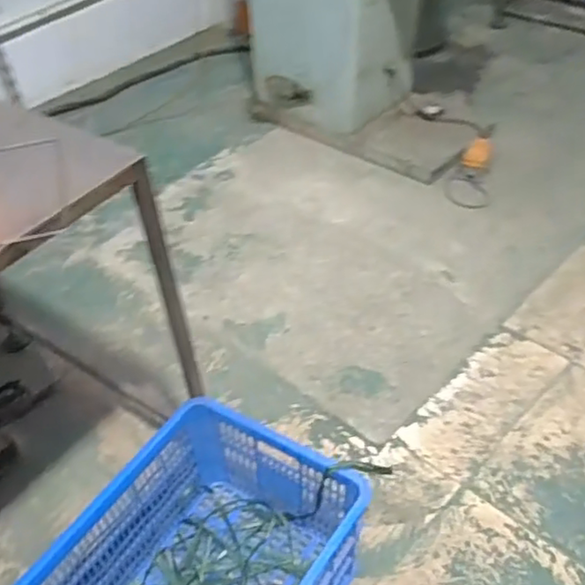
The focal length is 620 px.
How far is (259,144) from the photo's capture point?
7.857 feet

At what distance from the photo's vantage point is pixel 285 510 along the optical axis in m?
1.31

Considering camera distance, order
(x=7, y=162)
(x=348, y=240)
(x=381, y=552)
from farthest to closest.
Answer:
(x=348, y=240)
(x=381, y=552)
(x=7, y=162)

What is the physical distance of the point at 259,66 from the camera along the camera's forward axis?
8.175 ft

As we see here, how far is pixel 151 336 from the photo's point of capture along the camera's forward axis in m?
1.76

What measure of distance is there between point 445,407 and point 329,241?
729 millimetres

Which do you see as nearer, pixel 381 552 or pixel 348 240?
pixel 381 552

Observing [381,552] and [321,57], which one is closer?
[381,552]

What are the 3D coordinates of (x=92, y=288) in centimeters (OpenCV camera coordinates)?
(-63.1, 0.3, 194.9)

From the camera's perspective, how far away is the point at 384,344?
5.578 ft

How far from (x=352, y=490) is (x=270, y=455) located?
184 millimetres

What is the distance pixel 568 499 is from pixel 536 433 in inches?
7.12

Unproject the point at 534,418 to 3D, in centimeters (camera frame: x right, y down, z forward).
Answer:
(58.0, 31.6, 149.4)

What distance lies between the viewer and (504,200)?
2084mm

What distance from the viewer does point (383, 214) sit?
2.13 meters

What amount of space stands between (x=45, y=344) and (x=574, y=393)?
138.7 cm

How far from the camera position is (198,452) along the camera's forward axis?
4.209ft

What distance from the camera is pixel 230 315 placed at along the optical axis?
6.065 feet

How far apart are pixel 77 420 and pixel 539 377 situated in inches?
46.36

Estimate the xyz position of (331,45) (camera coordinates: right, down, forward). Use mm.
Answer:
(121, -783, 2198)

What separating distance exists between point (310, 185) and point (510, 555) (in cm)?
135.1

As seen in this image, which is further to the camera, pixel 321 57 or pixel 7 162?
pixel 321 57

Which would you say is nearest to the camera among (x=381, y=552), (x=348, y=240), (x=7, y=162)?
(x=7, y=162)
